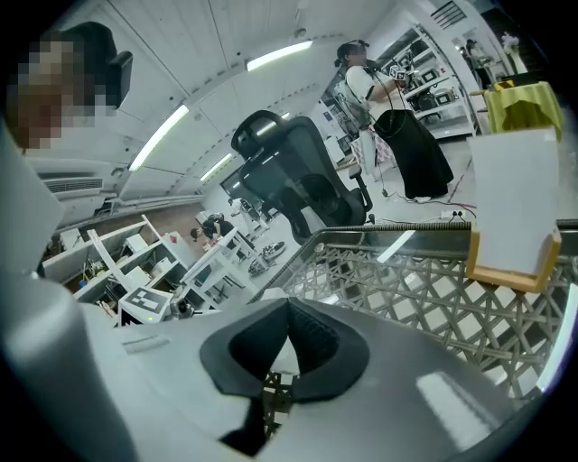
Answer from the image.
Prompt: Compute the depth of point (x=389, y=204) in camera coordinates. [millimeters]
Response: 1301 millimeters

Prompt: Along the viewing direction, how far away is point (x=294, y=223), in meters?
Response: 0.861 meters

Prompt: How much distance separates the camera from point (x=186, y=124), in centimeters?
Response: 177.1 centimeters

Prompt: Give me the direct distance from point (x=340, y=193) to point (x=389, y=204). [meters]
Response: 1.075 meters

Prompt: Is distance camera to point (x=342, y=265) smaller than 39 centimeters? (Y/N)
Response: Y

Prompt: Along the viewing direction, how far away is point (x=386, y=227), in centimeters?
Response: 24.4 centimeters

